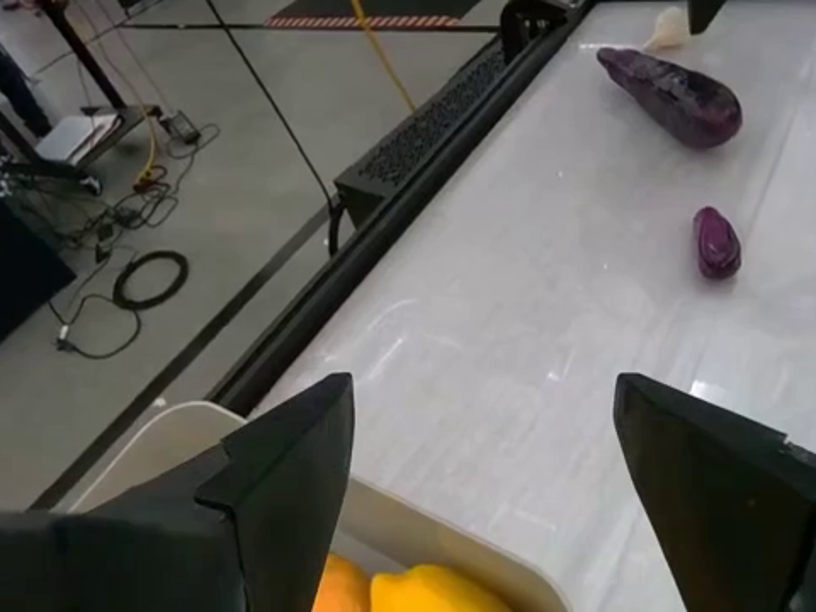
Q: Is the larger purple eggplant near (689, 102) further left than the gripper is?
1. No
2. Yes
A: 1.
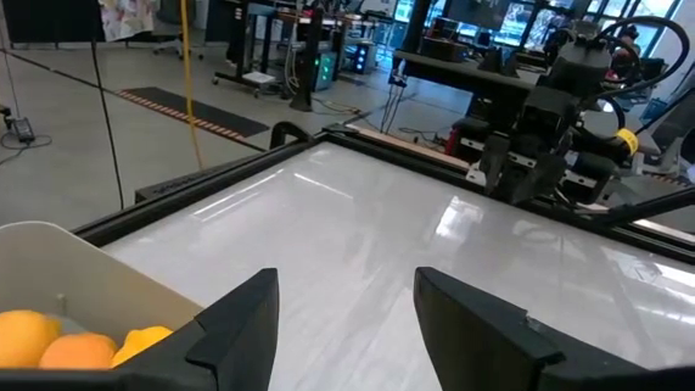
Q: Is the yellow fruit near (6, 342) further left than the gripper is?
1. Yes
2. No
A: 1.
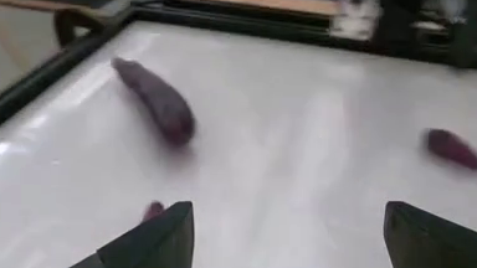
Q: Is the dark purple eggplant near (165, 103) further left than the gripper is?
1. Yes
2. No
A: 1.
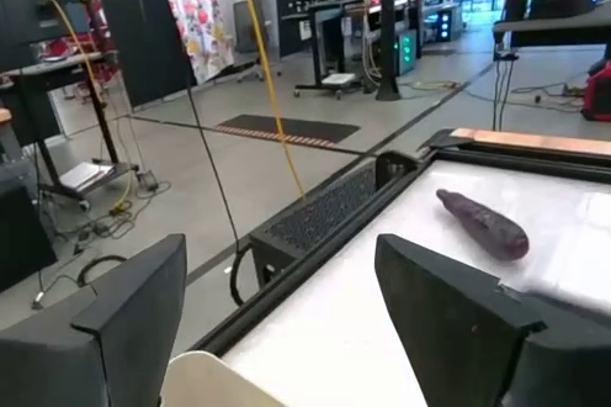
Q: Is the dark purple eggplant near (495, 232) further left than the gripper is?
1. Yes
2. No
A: 2.
